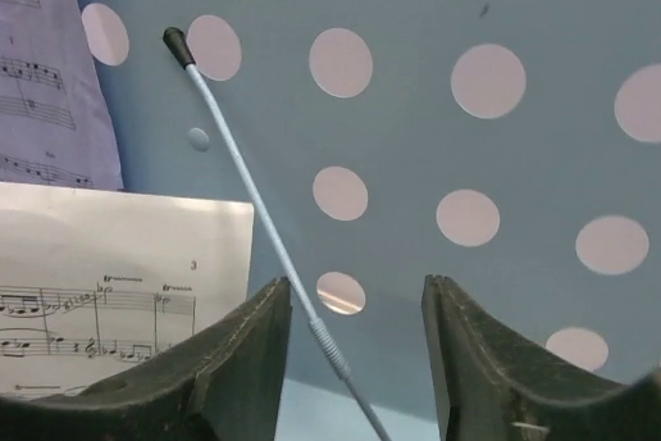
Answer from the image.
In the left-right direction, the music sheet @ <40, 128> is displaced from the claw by 12 centimetres left.
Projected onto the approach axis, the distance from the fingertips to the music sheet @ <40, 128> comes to 7 centimetres.
